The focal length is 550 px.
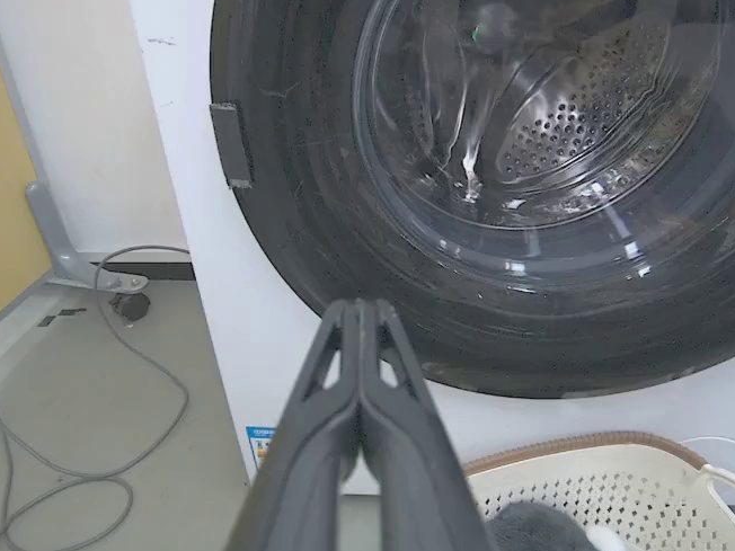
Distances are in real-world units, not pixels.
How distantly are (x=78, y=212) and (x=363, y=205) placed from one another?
899mm

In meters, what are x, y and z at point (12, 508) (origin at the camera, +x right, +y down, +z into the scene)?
(-0.474, 0.313, 0.724)

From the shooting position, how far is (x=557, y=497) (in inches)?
22.36

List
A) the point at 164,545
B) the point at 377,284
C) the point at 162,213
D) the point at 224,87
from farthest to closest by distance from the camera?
the point at 162,213 → the point at 164,545 → the point at 377,284 → the point at 224,87

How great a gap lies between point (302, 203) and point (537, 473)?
0.364 m

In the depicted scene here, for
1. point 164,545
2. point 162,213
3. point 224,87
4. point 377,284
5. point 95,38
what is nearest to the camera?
point 224,87

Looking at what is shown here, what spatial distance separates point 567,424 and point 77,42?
3.170ft

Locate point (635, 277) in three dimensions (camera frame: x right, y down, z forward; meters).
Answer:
(0.222, 0.002, 0.454)

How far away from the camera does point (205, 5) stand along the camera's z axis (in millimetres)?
383

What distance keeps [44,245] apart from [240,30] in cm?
92.5

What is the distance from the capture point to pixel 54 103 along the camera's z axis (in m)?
1.001

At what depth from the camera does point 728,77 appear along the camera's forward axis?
1.316ft

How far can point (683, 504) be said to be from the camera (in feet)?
1.747

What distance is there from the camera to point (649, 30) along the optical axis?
400mm

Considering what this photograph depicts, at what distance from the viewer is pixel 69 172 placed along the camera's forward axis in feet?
3.537

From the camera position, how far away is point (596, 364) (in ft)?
1.529

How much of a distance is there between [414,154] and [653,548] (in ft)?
1.580

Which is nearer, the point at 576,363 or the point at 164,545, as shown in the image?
the point at 576,363

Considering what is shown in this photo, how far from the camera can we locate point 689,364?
45.0 centimetres

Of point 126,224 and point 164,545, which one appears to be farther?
point 126,224

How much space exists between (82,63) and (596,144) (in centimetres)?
88.8

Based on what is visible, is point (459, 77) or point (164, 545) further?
point (164, 545)

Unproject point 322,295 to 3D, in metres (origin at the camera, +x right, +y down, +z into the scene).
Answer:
(-0.038, 0.017, 0.462)
